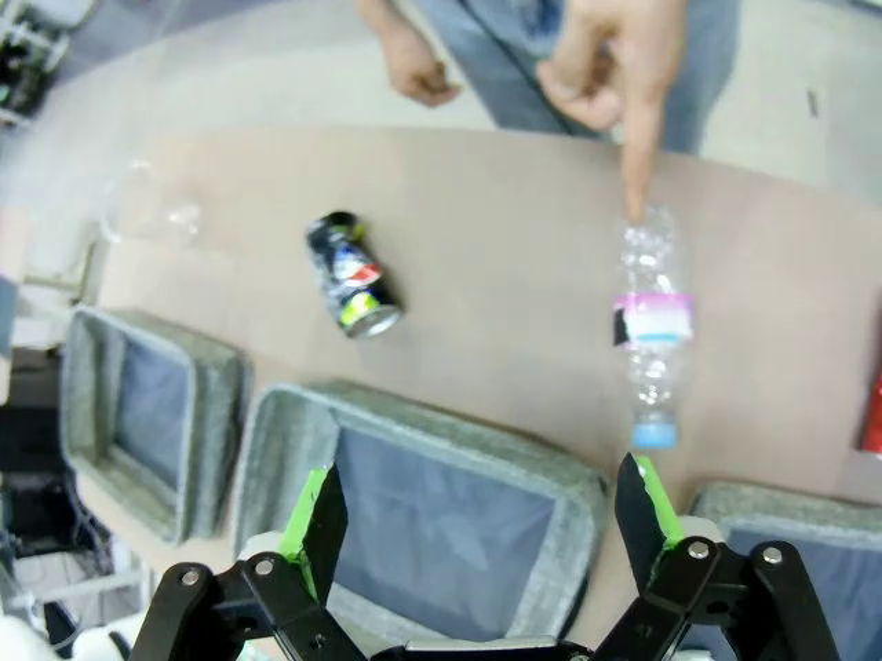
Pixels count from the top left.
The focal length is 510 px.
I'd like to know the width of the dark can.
approx. 5.5 cm
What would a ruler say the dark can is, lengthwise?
approx. 11.5 cm
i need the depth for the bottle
approx. 31.3 cm
